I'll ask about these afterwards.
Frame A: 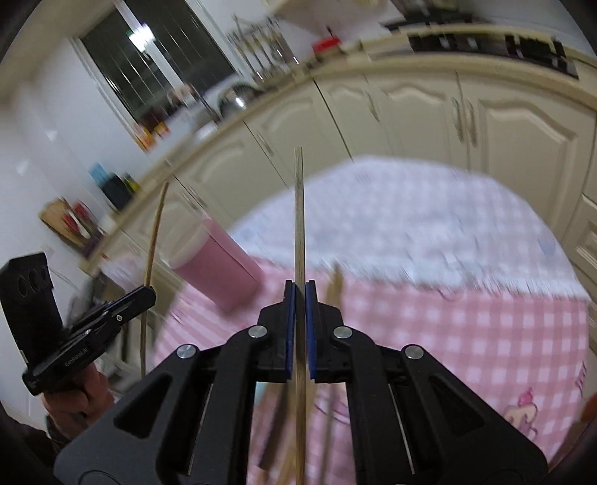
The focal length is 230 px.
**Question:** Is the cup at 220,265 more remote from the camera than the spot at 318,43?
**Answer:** no

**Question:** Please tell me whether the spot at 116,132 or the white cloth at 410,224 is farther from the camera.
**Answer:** spot at 116,132

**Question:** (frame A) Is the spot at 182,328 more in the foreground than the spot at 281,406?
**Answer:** no

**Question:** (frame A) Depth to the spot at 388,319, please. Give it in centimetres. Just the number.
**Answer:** 18.8

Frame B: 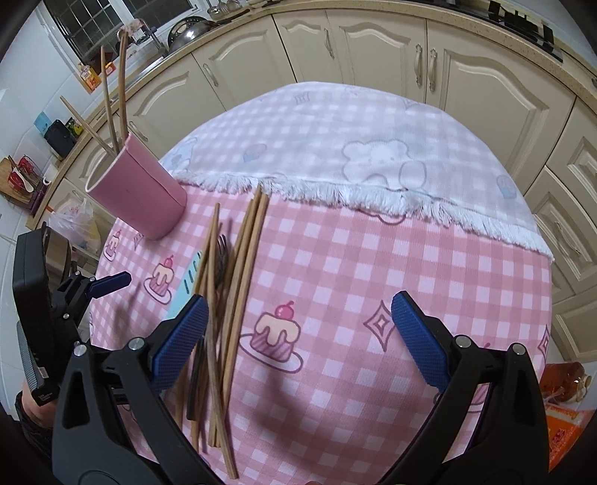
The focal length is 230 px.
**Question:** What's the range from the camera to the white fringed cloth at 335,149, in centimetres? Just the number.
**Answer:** 22.2

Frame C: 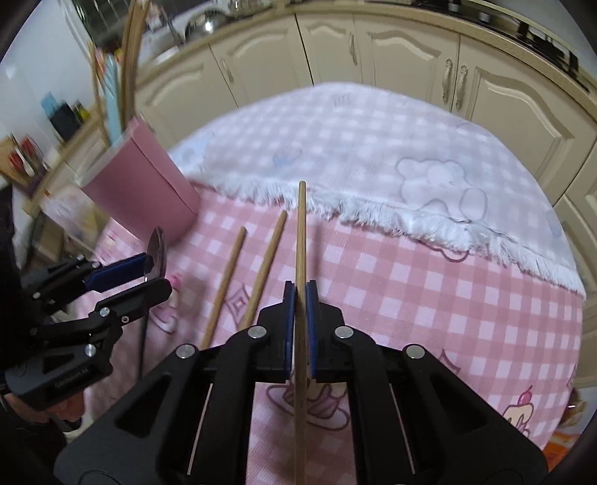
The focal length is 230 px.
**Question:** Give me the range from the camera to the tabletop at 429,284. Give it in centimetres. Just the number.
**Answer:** 13.0

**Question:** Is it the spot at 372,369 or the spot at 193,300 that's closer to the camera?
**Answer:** spot at 372,369

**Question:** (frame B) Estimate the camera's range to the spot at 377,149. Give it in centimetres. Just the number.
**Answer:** 20.7

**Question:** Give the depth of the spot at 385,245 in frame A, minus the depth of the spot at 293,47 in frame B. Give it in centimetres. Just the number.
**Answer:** -62.5

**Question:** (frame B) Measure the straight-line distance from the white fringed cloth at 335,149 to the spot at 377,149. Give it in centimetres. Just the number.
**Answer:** 4.2

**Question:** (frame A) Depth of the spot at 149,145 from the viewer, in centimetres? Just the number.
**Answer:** 130.1

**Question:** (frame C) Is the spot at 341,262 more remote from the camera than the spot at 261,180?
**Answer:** no

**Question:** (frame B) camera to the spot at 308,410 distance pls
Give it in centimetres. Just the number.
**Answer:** 12.4

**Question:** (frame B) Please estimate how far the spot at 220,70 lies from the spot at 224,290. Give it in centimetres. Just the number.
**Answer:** 109.1

